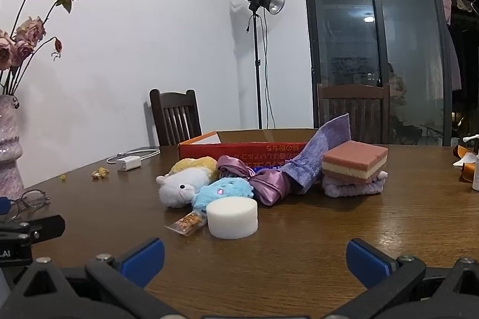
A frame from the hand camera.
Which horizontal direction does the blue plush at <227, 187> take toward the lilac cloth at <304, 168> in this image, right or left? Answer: right
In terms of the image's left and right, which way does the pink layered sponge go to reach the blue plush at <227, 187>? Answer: left
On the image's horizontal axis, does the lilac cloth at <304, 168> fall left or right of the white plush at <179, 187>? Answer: right
